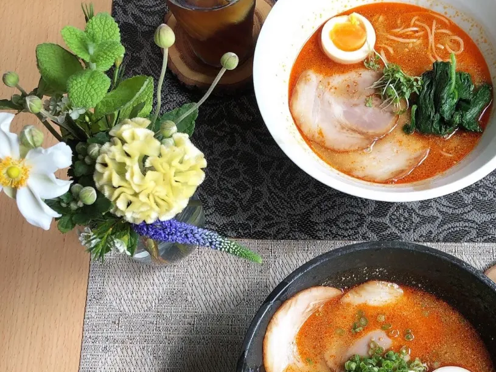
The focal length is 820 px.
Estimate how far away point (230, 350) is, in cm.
62.9
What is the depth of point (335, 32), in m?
0.64
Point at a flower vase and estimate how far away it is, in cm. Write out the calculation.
Position in the image: (171, 248)
Edges: (143, 263), (202, 208)
Size in pixels = sqrt((202 - 143)^2 + (263 - 208)^2) = 81 px
Real size ≈ 6.0 cm
Distance = focal length * real size / size in pixels = 820 * 6.0 / 81 = 60.7 cm
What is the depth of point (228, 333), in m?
0.63
